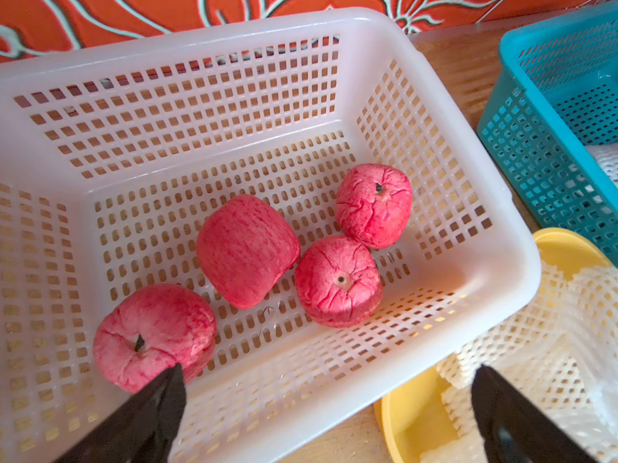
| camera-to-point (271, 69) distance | 262 mm |
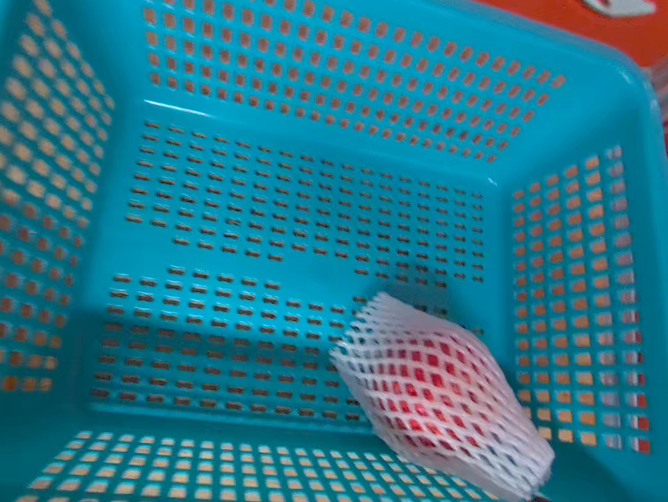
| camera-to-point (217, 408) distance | 251 mm |
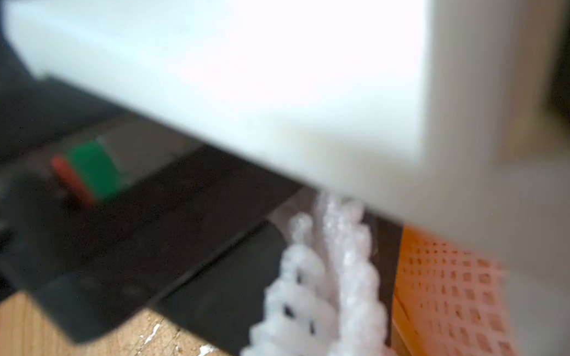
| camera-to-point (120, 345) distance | 240 mm |
